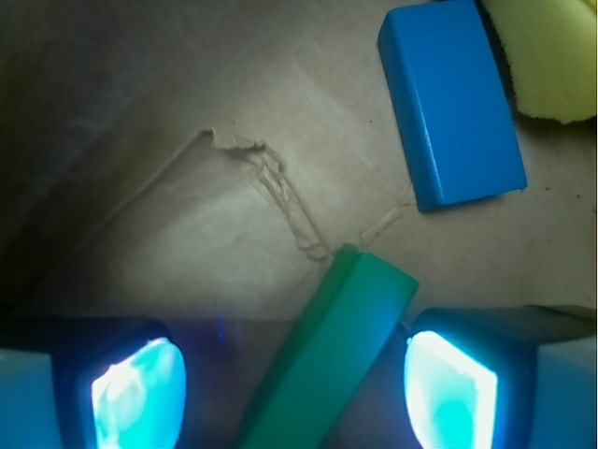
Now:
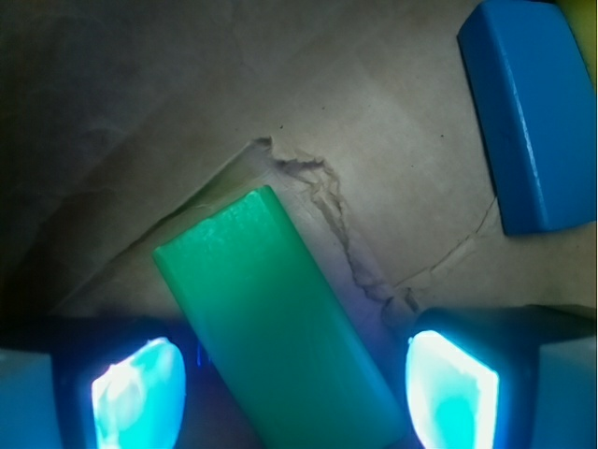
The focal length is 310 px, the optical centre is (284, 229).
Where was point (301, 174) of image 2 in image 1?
[246, 157]
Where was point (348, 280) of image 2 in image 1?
[290, 244]
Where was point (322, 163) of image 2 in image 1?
[264, 146]
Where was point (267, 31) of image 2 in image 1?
[217, 40]
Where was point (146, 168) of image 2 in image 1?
[119, 158]
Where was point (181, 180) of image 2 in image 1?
[149, 166]
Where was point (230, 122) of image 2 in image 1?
[188, 117]
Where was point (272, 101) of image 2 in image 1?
[223, 98]
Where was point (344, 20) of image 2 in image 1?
[283, 27]
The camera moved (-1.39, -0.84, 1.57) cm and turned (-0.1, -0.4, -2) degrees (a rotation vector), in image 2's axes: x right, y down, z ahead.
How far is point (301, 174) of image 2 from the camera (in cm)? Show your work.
In image 1: (246, 157)
Lens distortion: small
Corrected for the turn = (246, 157) rotated by (0.1, 0.4, 2) degrees = (251, 155)
Parallax in x = 251 - 301 = -50 px
Pixels from centre = 251 - 284 = -33 px
Depth = (focal length * move right - pixels from centre * move ahead) / parallax = (310 * (-1.39) - (-33) * 1.57) / (-50) = (-430.9 - (-51.81)) / (-50) = -379.09 / (-50) = 7.6 cm
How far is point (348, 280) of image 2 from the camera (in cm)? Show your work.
In image 1: (290, 244)
Lens distortion: small
Corrected for the turn = (290, 244) rotated by (0.1, 0.4, 2) degrees = (292, 244)
Parallax in x = 292 - 348 = -56 px
Pixels from centre = 292 - 284 = 8 px
Depth = (focal length * move right - pixels from centre * move ahead) / parallax = (310 * (-1.39) - 8 * 1.57) / (-56) = (-430.9 - 12.56) / (-56) = -443.46 / (-56) = 7.9 cm
